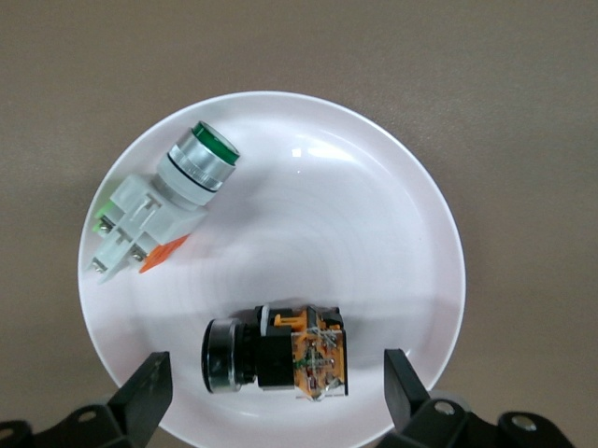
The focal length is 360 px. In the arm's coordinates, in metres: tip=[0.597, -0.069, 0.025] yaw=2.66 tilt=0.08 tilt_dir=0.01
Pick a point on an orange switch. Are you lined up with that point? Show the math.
Orange switch: pixel (276, 359)
Where the gripper would land: (278, 353)
Offset right in the image ≈ -0.001 m
Offset up in the image ≈ -0.003 m
Image right, in the arm's axes = (cos(yaw), sin(yaw)) = (cos(2.66), sin(2.66)) = (-0.886, 0.463)
Image up, in the arm's axes = (-sin(yaw), cos(yaw)) = (-0.463, -0.886)
Move = offset right * image right + offset up * image up = -0.001 * (-0.886, 0.463) + (-0.003) * (-0.463, -0.886) = (0.002, 0.002) m
Target = tip + move = (0.597, -0.069) + (0.002, 0.002) = (0.599, -0.067) m
Distance to move = sqrt(0.002^2 + 0.002^2) = 0.003 m
Lined up (within 0.02 m)? 0.003 < 0.02, so yes
